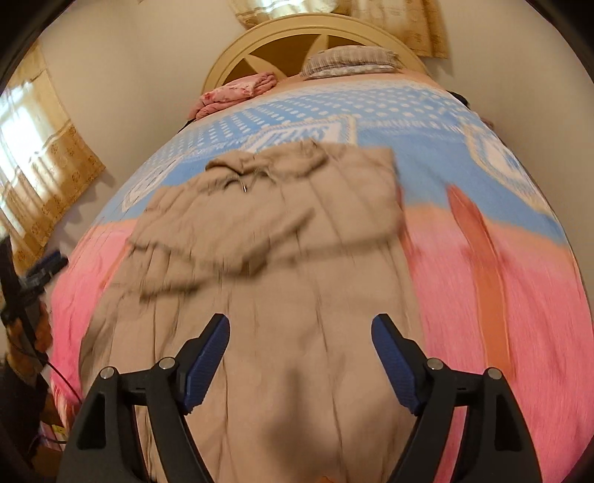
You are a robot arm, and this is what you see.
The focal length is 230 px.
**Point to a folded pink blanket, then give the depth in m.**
(237, 93), 1.084m

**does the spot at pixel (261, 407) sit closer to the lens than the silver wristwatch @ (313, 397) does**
not found

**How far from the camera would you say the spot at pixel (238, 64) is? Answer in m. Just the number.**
1.285

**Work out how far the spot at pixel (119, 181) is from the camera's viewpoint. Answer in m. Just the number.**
1.481

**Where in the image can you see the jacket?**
(278, 222)

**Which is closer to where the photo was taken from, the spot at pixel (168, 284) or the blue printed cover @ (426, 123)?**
spot at pixel (168, 284)

